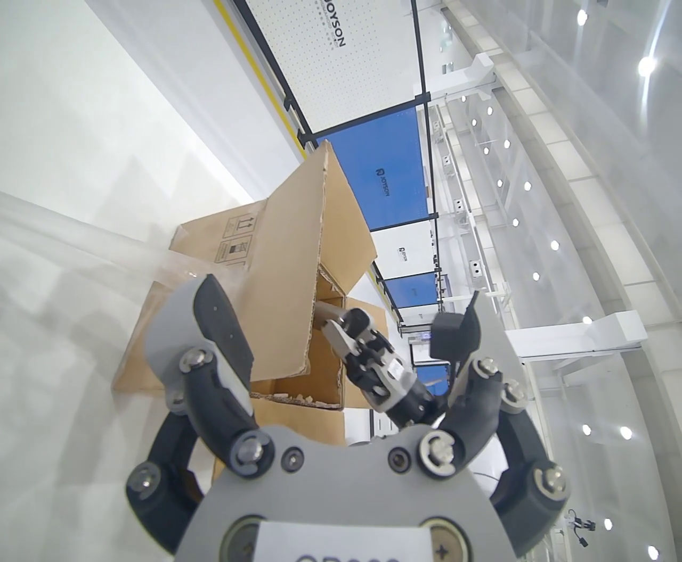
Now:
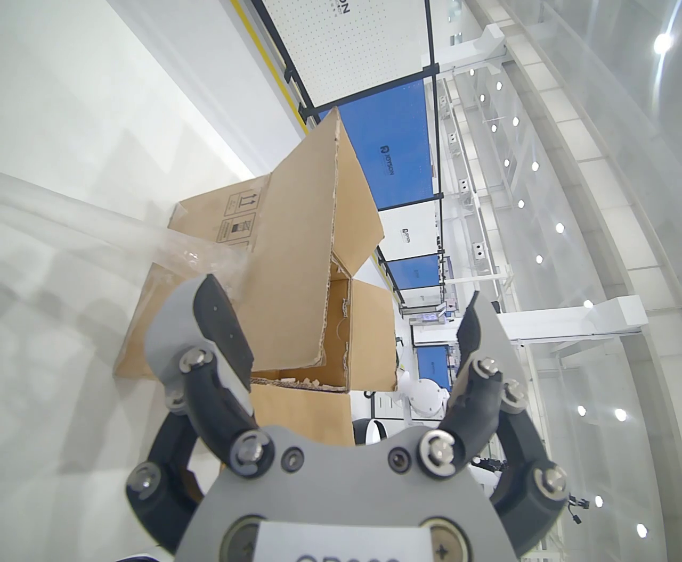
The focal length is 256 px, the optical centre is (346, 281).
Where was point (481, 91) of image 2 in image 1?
[473, 116]
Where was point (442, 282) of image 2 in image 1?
[440, 300]
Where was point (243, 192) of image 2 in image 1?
[241, 216]
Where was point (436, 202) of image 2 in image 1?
[431, 222]
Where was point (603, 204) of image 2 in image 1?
[596, 221]
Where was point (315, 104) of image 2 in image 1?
[313, 130]
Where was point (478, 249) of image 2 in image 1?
[475, 267]
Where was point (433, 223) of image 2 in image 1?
[429, 242]
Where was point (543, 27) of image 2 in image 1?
[531, 55]
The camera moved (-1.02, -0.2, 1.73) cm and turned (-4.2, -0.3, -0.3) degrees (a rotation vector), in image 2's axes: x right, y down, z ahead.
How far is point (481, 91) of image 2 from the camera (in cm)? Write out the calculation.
Same point in image 1: (473, 116)
Lens distortion: too large to triangulate
Estimated depth ≈ 648.2 cm
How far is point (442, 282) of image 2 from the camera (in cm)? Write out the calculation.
Same point in image 1: (440, 300)
Lens distortion: small
Without the rotation = (440, 300) rotated by (4.2, 0.3, 0.3) degrees = (441, 282)
Parallax in x = 441 − 442 = -1 px, too small to triangulate
Estimated depth ≈ 467.0 cm
